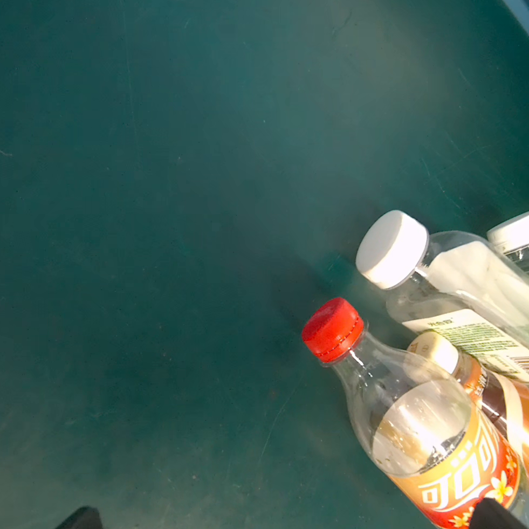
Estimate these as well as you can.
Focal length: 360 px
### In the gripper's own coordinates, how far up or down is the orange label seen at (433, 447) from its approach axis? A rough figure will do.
Down by 5cm

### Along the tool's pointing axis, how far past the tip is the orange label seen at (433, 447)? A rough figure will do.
6cm

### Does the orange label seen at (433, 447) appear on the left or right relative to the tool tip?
Right

